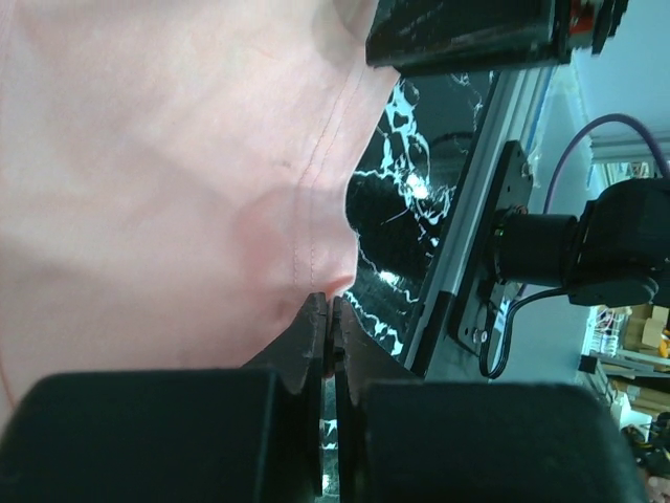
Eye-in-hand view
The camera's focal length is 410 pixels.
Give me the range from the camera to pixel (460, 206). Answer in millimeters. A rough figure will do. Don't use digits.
Three hundred forty millimetres
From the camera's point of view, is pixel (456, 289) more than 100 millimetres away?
Yep
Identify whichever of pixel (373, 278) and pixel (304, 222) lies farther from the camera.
Pixel (373, 278)
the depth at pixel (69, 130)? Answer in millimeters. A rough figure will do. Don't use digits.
One hundred twenty-one millimetres
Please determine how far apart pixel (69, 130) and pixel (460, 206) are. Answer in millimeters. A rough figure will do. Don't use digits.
Two hundred eighty-five millimetres
